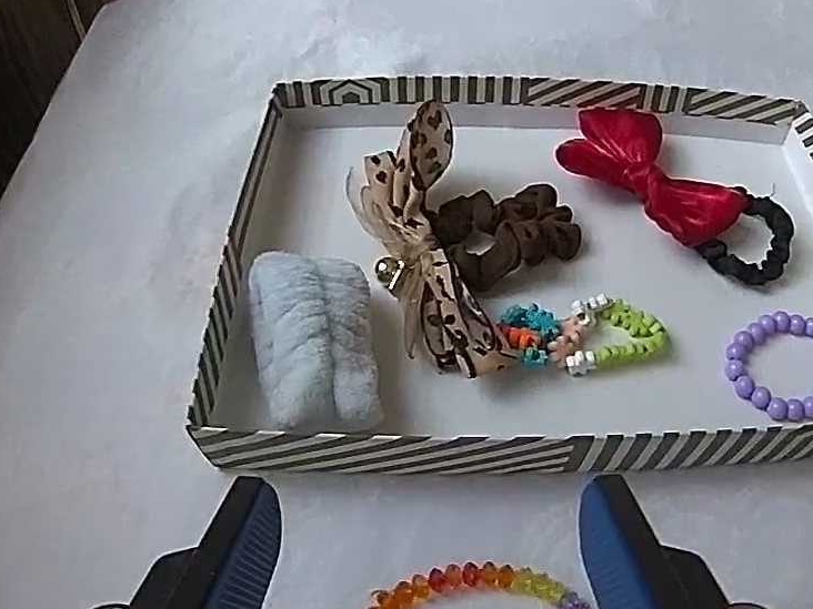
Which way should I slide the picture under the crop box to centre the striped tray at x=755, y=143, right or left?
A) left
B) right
A
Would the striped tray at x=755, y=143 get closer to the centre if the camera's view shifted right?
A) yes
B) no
A
